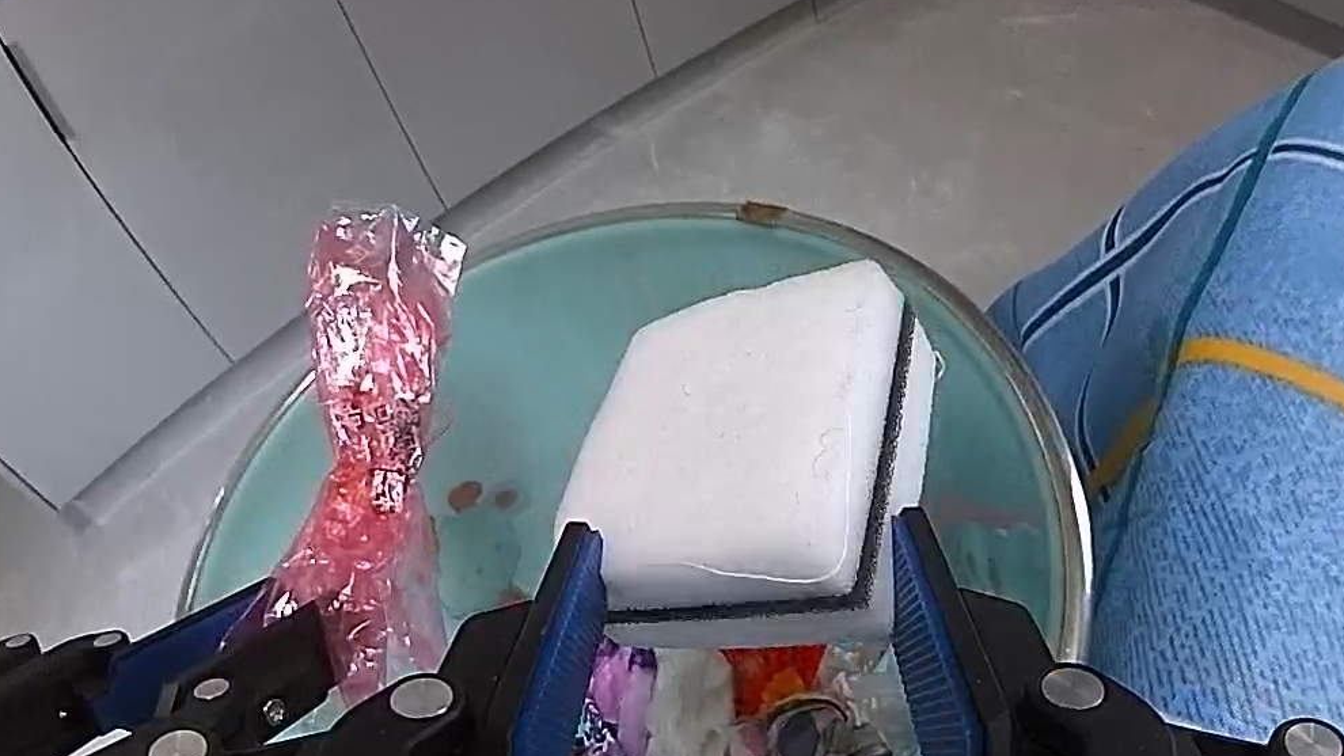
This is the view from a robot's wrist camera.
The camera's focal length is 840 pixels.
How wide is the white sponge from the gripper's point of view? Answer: About 57 millimeters
